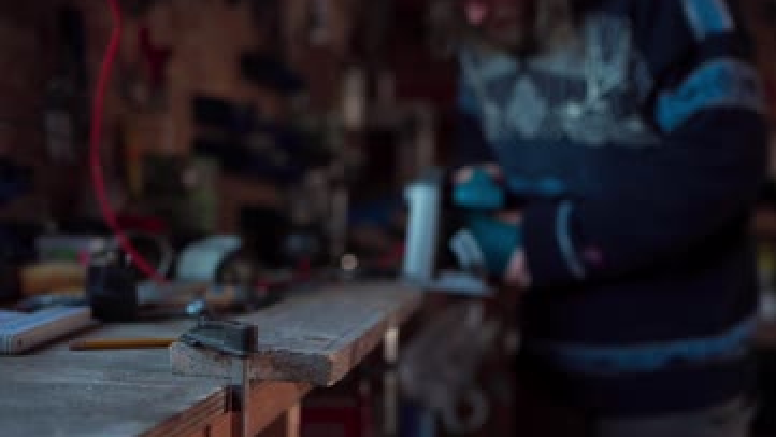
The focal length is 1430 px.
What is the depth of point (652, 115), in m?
2.63
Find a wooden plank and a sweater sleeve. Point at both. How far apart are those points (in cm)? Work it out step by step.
Wooden plank: at (312, 334), depth ≈ 178.0 cm
Sweater sleeve: at (650, 201), depth ≈ 250.2 cm
Difference across the image ≈ 53.6 cm
Depth difference = 250.2 − 178.0 = 72.2 cm
Total distance = √(difference across the image² + depth difference²) = √(53.6² + 72.2²) = 89.9 cm
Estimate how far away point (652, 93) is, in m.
2.61
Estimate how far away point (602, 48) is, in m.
2.63
